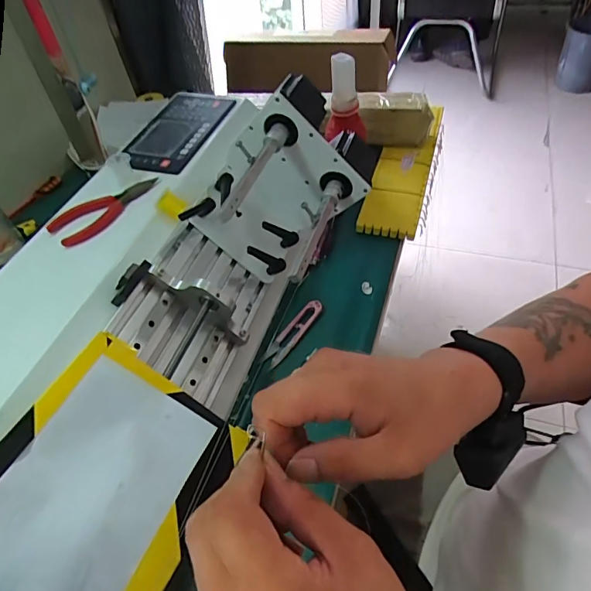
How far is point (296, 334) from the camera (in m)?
0.506
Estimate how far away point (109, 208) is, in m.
0.476
